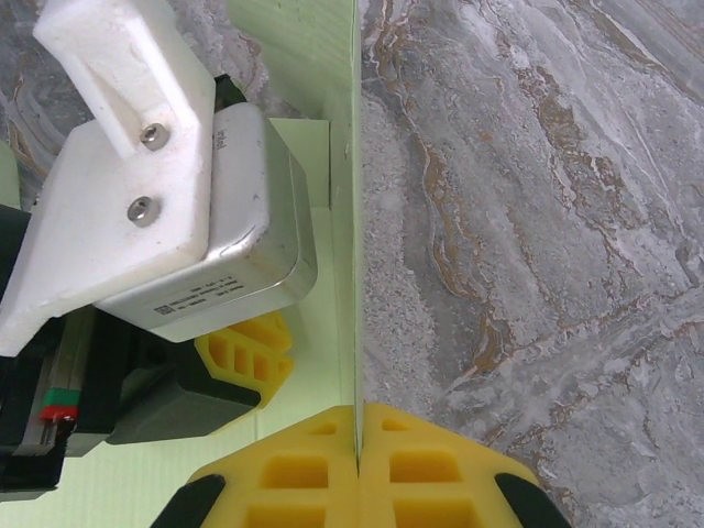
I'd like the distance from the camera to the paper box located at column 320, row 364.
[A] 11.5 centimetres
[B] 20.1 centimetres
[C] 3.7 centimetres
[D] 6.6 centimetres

B

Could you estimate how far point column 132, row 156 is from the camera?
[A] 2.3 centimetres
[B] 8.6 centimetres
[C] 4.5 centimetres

B

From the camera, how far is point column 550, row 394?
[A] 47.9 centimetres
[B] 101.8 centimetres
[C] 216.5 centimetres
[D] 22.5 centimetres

D

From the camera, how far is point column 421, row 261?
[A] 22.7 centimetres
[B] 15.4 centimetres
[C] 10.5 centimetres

A

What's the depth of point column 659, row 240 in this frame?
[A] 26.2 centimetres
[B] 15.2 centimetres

A

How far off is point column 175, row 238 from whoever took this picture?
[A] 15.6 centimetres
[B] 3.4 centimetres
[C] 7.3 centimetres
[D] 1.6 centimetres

C

